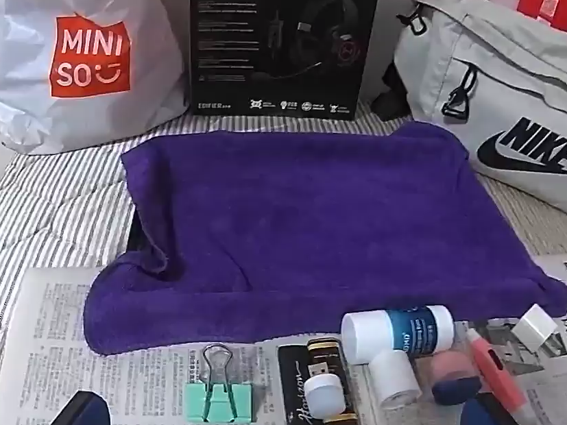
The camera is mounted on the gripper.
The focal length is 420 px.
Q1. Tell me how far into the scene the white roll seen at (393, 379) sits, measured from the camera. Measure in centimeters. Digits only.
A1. 26.0

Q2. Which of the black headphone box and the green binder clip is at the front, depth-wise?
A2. green binder clip

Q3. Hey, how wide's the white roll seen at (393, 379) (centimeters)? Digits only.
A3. 3.0

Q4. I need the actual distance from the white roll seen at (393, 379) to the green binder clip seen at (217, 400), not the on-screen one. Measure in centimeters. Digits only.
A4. 11.2

